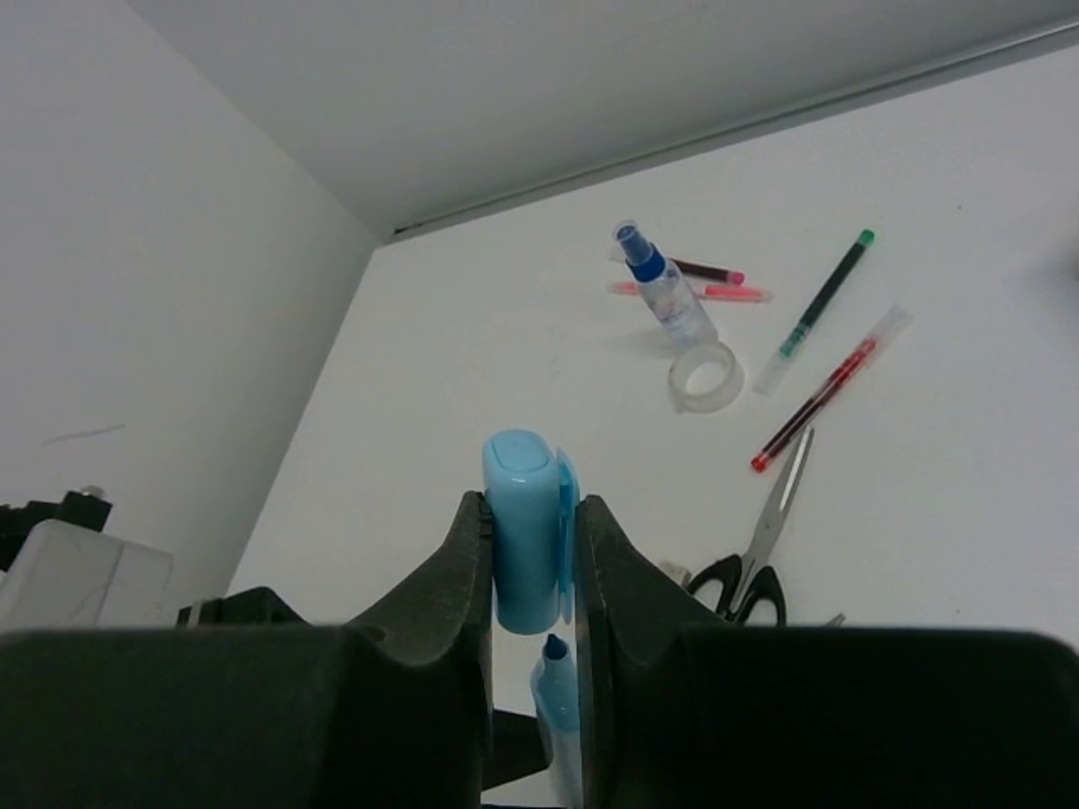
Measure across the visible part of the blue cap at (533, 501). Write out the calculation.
Real span: about 4.4 cm
Opposite edges: (526, 431), (546, 630)
Apparent span = sqrt((546 - 526)^2 + (630 - 431)^2) = 200 px
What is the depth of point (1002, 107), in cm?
46.4
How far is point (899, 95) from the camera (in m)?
0.530
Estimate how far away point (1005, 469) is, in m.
0.353
